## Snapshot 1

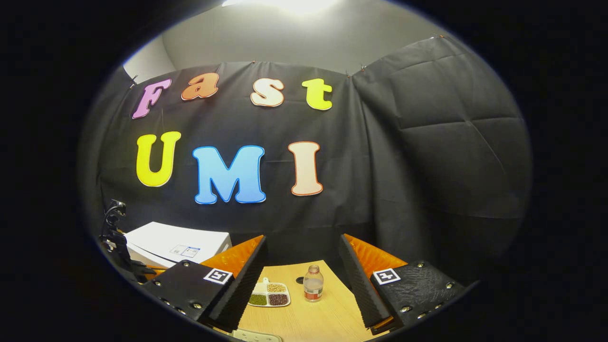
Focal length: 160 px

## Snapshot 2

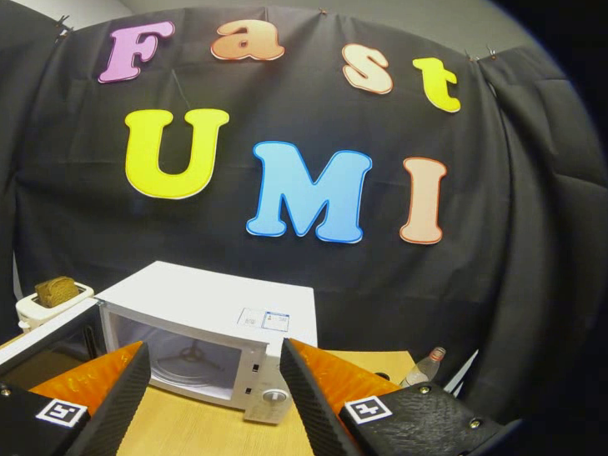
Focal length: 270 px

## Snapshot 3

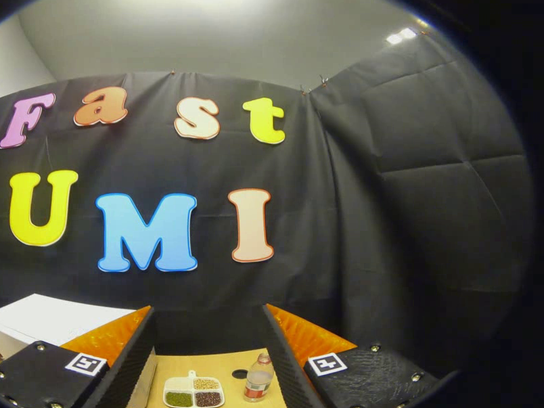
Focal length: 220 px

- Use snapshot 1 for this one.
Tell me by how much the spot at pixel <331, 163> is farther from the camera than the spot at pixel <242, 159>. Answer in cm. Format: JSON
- {"value_cm": 13.9}
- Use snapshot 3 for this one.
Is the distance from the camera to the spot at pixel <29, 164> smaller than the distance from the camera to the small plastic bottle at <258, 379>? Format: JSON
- {"value": false}
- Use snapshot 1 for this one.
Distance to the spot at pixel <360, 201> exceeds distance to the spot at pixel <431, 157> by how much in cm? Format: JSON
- {"value_cm": 30.4}
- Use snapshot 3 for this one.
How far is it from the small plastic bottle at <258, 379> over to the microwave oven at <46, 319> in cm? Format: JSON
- {"value_cm": 52.9}
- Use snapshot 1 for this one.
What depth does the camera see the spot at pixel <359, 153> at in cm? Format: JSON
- {"value_cm": 74.9}
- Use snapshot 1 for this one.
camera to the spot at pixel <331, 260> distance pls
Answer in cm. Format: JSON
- {"value_cm": 70.7}
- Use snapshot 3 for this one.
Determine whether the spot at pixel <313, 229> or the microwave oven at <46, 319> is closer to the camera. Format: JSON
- {"value": "microwave oven at <46, 319>"}
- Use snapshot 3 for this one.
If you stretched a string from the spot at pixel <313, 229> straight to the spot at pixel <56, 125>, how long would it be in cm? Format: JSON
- {"value_cm": 113.6}
